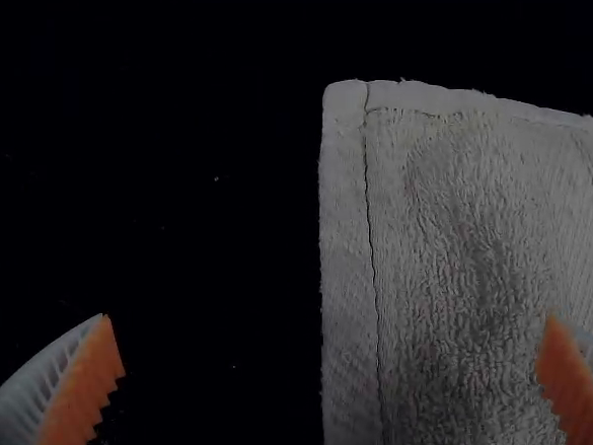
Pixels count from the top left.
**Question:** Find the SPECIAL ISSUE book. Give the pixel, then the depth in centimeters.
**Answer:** not found

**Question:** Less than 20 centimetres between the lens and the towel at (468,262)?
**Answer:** yes

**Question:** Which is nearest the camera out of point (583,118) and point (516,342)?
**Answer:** point (516,342)

